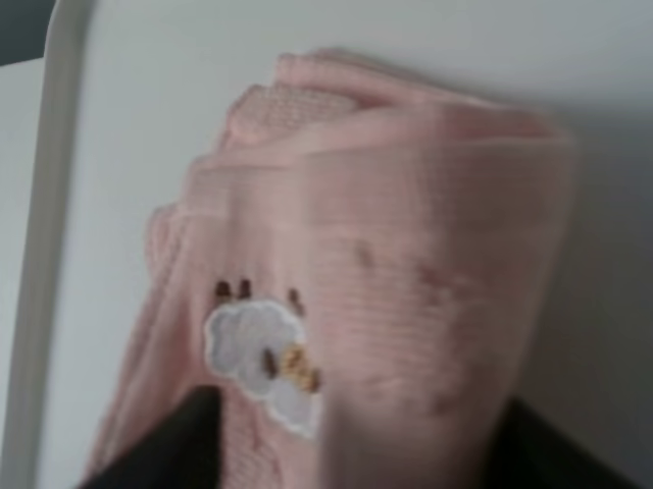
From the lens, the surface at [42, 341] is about 275 mm away.
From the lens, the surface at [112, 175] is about 249 mm away.
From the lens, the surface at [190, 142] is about 221 mm away.
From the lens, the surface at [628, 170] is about 135 mm away.
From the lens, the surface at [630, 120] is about 135 mm away.
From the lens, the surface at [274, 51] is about 198 mm away.
